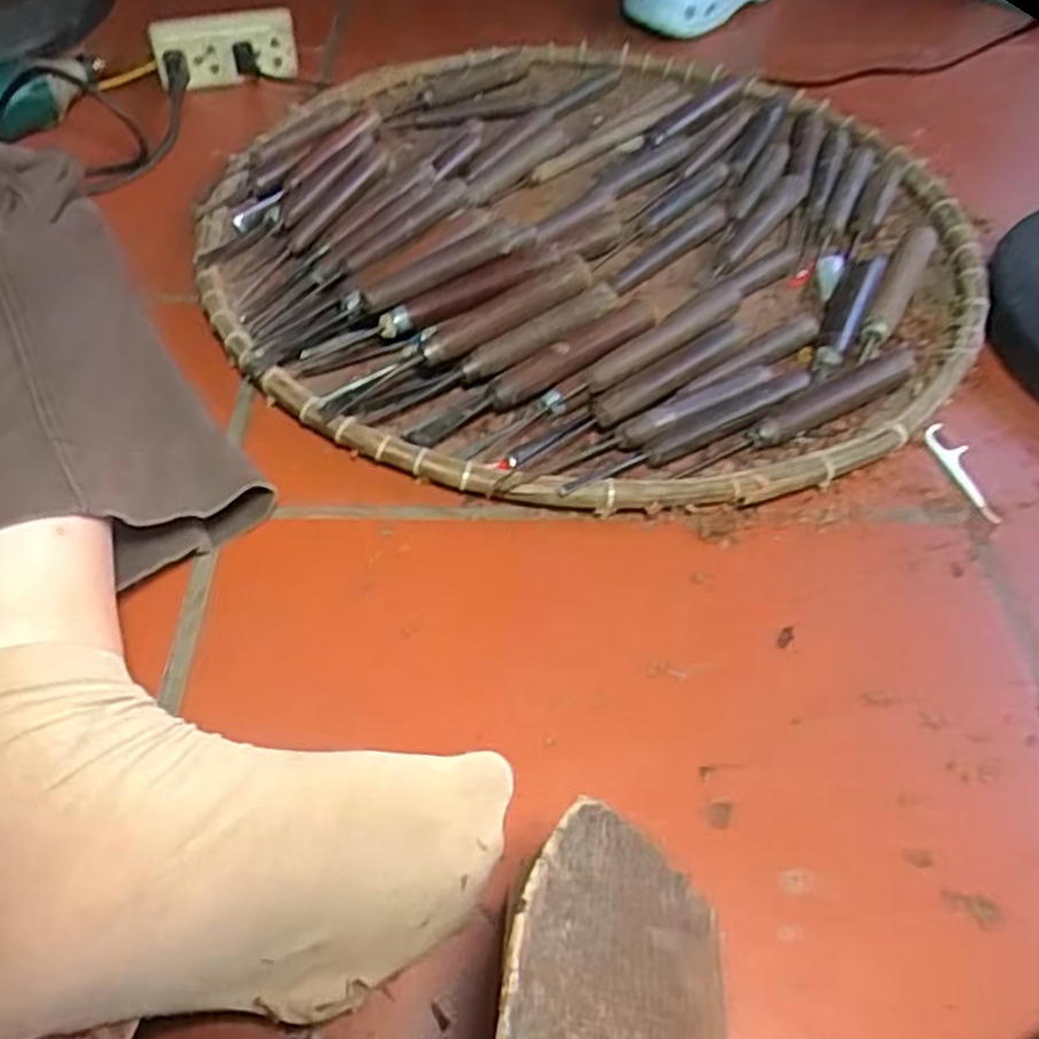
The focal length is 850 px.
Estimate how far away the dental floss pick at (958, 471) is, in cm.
48.0
